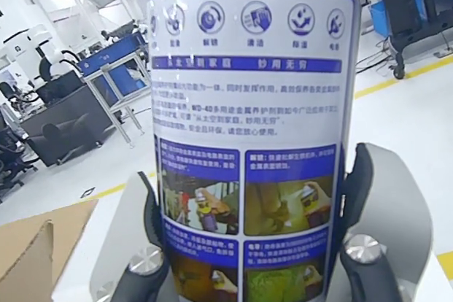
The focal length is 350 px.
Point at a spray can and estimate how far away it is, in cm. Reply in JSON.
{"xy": [246, 152], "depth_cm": 8.6}
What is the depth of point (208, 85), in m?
0.084
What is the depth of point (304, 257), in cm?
9.8
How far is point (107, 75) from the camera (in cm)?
367.5
